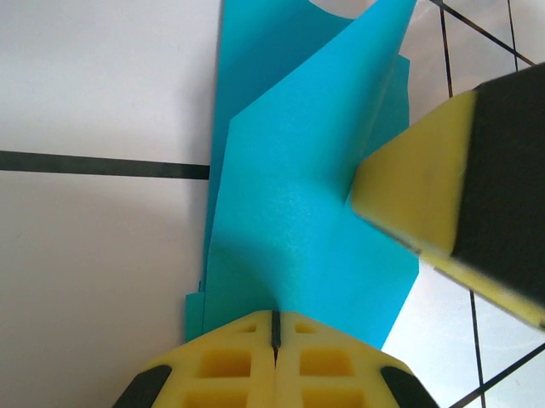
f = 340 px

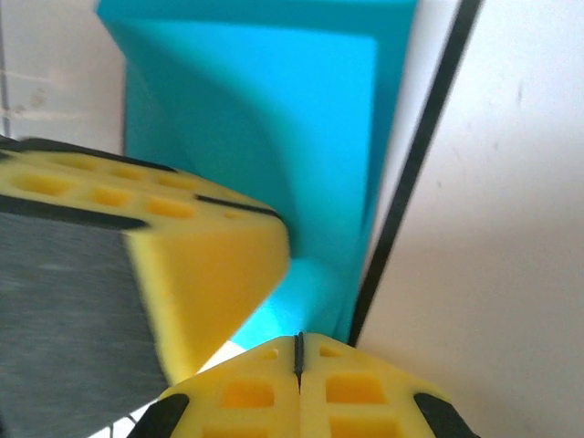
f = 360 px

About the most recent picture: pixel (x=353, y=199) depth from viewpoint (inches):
3
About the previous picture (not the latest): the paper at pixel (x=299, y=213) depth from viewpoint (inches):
4
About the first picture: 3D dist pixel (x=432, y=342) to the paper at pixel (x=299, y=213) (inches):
4
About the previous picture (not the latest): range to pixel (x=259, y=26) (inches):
4
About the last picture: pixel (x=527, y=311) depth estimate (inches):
3
